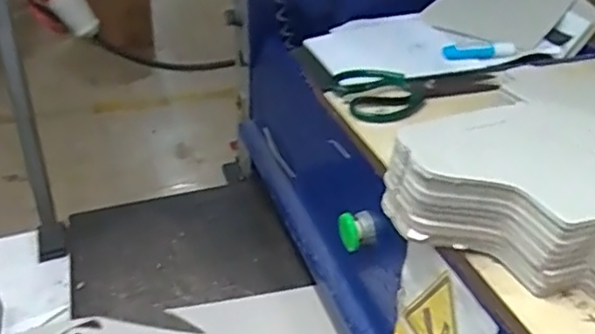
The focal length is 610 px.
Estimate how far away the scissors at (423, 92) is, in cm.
75.9
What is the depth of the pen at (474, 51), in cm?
85.5
